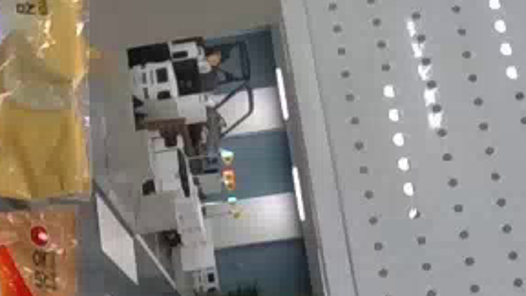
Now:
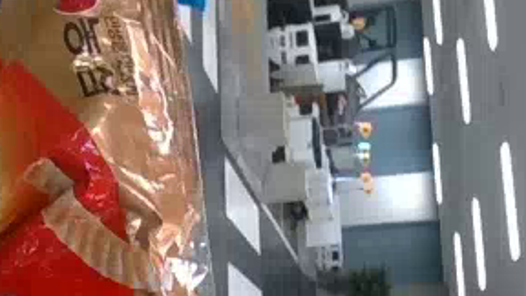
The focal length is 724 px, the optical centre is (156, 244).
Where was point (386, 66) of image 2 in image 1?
[243, 96]
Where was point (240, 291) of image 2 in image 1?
out of view
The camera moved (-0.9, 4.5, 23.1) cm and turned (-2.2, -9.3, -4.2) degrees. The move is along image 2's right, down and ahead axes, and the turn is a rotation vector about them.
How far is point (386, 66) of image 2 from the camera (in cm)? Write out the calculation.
In image 1: (243, 96)
Lens distortion: small
Corrected for the turn = (243, 96) rotated by (2.2, 9.3, 4.2) degrees = (379, 73)
Disparity in x = 379 - 386 = -7 px, too small to triangulate
Depth by eye ≈ 718.5 cm
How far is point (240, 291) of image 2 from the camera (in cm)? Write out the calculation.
In image 1: out of view, so can't triangulate
Depth by eye ≈ 579.1 cm
